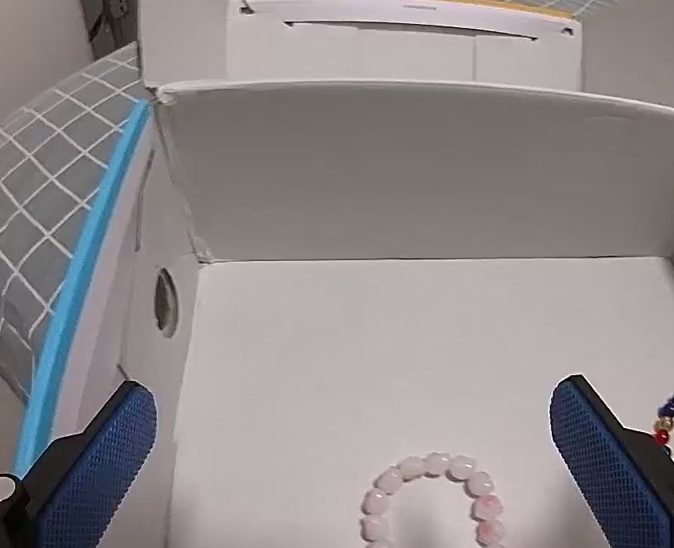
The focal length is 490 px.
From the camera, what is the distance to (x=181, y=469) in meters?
0.22

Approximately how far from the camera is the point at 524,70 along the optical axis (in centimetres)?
41.2

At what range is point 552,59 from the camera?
41.0cm

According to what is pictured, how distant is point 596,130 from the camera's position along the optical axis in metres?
0.22

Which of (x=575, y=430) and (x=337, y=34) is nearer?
(x=575, y=430)

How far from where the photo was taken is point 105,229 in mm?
158

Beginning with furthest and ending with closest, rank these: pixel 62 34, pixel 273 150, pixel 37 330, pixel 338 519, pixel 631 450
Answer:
pixel 62 34
pixel 37 330
pixel 273 150
pixel 338 519
pixel 631 450

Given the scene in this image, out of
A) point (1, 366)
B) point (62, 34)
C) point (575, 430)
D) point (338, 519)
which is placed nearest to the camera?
point (575, 430)

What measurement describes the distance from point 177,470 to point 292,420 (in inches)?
2.46

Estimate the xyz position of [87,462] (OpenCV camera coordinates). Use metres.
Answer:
(-0.047, 0.036, 0.079)

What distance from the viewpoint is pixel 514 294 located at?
0.28 meters

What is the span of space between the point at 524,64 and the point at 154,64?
13.70 inches

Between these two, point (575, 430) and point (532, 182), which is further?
point (532, 182)

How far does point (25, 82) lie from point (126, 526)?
0.87 meters

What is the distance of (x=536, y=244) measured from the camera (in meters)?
0.28

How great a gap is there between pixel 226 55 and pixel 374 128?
0.25 m

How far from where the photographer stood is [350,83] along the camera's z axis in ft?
0.66

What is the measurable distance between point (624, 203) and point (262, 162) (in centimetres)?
21.0

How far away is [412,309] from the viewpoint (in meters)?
0.27

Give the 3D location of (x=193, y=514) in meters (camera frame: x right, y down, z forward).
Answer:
(-0.067, 0.112, 0.203)

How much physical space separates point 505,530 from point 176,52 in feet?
0.96

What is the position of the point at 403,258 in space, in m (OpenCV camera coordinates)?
(0.040, -0.009, 0.293)

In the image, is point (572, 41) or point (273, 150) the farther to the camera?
point (572, 41)
